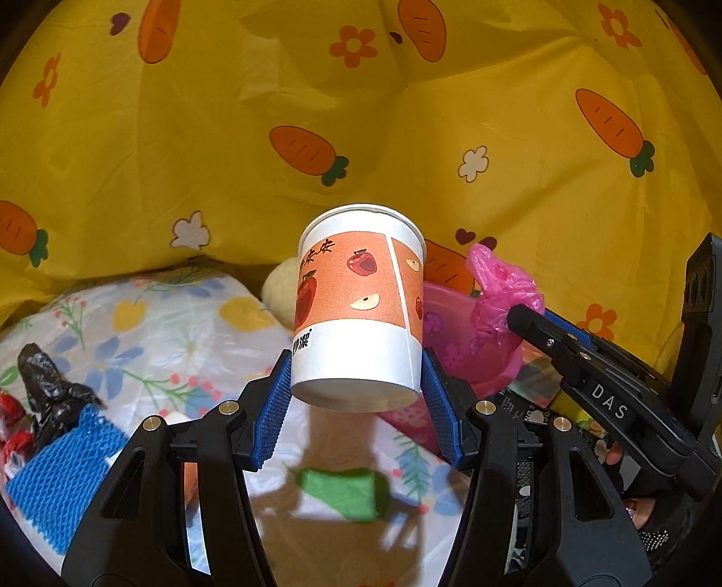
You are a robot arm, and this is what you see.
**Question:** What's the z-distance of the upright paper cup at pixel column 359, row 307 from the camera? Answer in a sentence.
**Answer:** The image puts the upright paper cup at pixel column 359, row 307 at a depth of 101 millimetres.

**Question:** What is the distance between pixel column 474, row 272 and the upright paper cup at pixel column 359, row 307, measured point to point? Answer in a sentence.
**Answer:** The actual distance between pixel column 474, row 272 and the upright paper cup at pixel column 359, row 307 is close to 114 millimetres.

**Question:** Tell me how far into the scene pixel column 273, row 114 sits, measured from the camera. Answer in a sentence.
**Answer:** Pixel column 273, row 114 appears at a camera distance of 384 millimetres.

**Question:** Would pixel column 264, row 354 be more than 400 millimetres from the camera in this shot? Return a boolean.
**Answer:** False

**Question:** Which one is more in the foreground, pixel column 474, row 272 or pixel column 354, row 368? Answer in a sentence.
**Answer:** Checking pixel column 474, row 272 against pixel column 354, row 368, the one with less depth is pixel column 354, row 368.

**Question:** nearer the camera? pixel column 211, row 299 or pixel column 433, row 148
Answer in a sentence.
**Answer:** Looking at pixel column 211, row 299 and pixel column 433, row 148, the camera sits closer to pixel column 211, row 299.

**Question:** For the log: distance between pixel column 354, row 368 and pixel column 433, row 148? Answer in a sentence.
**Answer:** distance from pixel column 354, row 368 to pixel column 433, row 148 is roughly 495 millimetres

